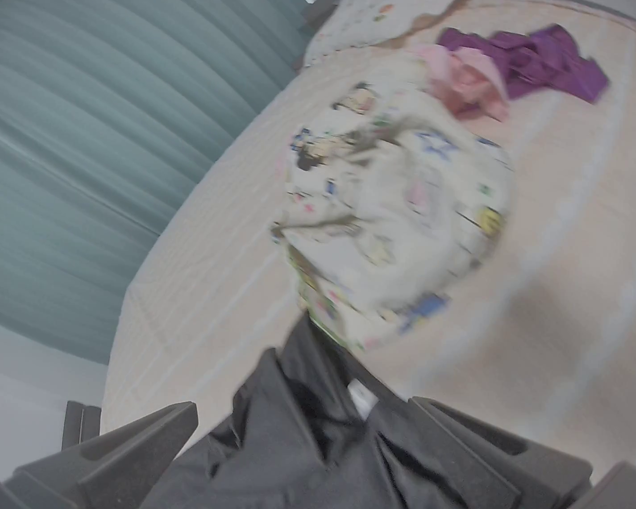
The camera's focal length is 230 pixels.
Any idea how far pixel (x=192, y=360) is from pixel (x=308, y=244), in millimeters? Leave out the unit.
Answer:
294
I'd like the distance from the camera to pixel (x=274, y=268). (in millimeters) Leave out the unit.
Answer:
308
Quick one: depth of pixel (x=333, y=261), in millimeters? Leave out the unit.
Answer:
163
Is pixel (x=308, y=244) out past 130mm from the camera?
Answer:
yes
